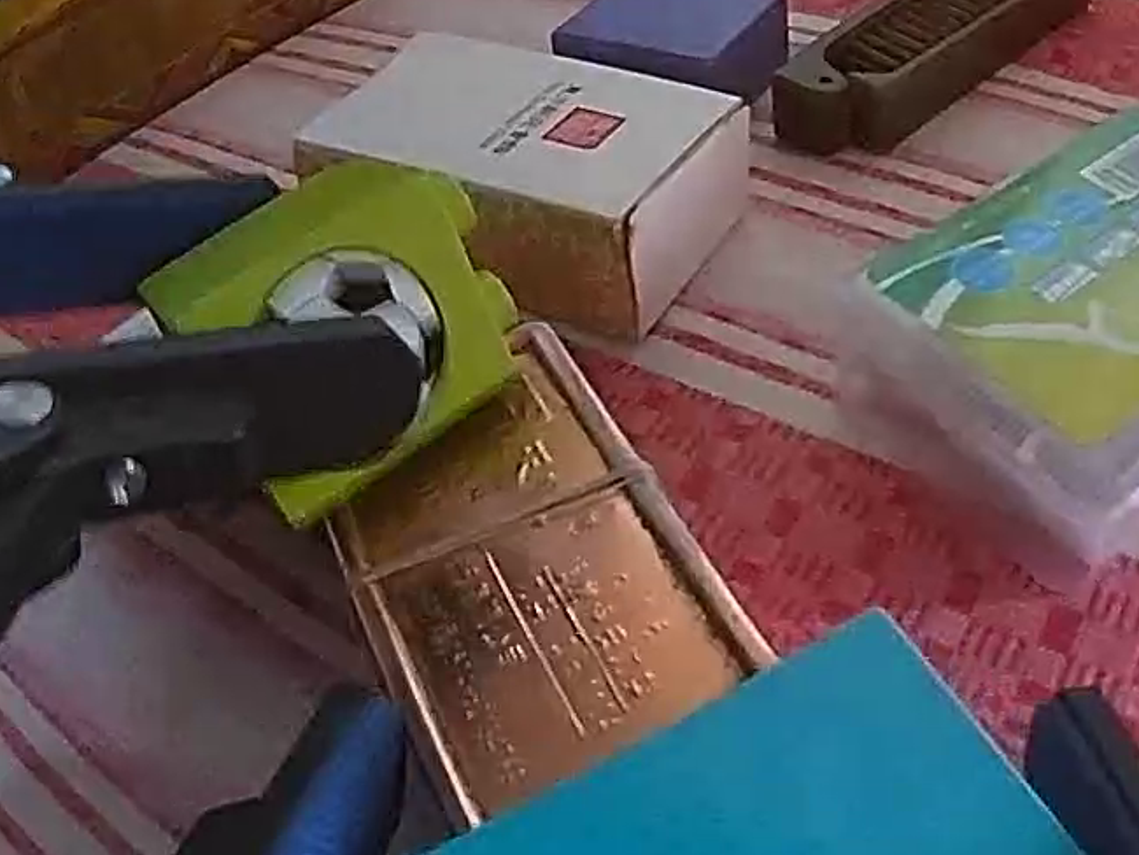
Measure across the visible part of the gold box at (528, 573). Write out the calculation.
Real size ≈ 4.2 cm
Edge pixels: (382, 672), (658, 486)
Size in pixels = sqrt((658 - 382)^2 + (672 - 486)^2) = 333 px
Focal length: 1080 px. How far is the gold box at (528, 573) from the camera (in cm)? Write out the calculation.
Distance from the camera = focal length * real size / size in pixels = 1080 * 4.2 / 333 = 13.6 cm
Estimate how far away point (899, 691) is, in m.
0.101
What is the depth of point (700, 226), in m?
0.183
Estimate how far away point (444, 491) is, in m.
0.139
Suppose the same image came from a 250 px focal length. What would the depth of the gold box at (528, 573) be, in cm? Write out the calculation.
Distance from the camera = focal length * real size / size in pixels = 250 * 4.2 / 333 = 3.2 cm
